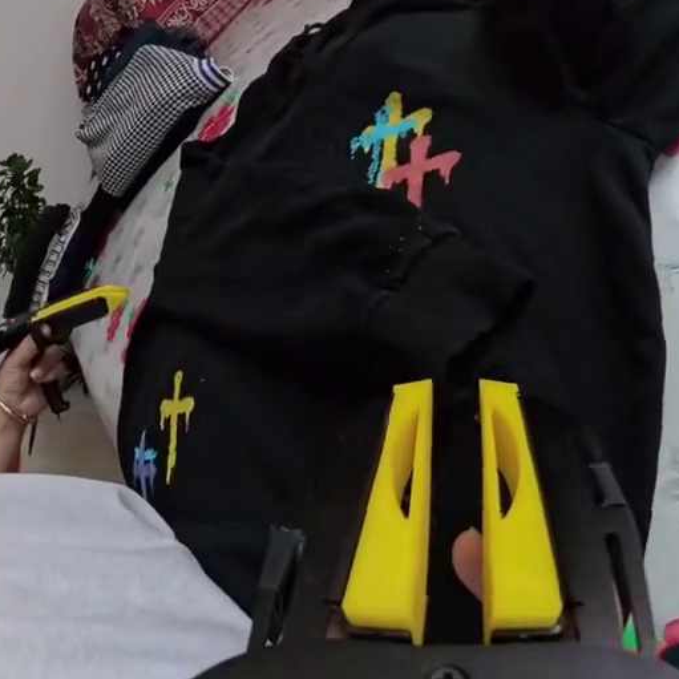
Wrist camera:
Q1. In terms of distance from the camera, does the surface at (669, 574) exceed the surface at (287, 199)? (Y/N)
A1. N

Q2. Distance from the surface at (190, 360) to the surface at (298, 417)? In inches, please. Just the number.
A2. 7.6

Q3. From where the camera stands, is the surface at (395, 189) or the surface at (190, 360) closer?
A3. surface at (395, 189)

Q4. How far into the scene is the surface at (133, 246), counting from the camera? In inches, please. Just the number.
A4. 30.1

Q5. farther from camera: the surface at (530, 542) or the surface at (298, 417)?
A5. surface at (298, 417)

